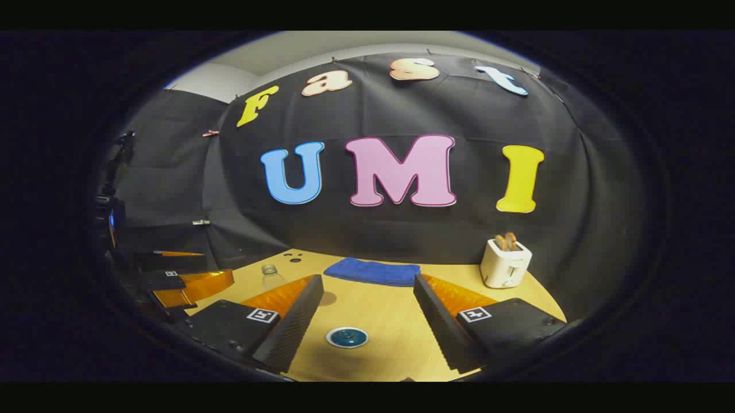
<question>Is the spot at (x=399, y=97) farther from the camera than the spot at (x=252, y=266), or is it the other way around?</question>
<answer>The spot at (x=252, y=266).</answer>
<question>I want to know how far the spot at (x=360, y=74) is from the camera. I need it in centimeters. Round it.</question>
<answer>About 56 centimetres.</answer>
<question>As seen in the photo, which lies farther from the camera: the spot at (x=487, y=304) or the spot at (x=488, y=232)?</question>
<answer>The spot at (x=488, y=232).</answer>
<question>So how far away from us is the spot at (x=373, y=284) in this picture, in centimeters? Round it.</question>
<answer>About 62 centimetres.</answer>
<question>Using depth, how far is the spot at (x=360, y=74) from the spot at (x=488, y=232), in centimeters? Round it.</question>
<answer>About 89 centimetres.</answer>
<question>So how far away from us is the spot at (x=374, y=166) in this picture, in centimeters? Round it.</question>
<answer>About 64 centimetres.</answer>
